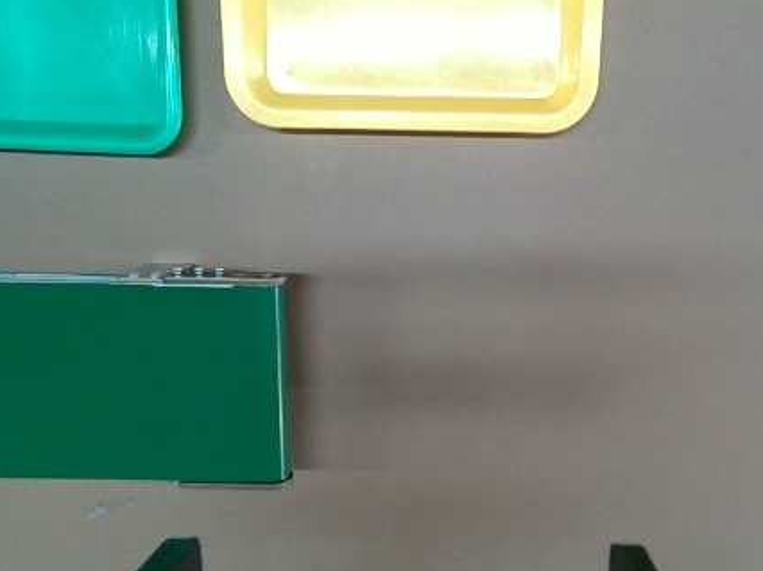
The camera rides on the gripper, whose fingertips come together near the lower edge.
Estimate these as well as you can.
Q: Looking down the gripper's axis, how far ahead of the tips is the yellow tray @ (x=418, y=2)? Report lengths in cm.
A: around 36.9 cm
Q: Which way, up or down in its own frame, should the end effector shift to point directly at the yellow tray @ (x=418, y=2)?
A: up
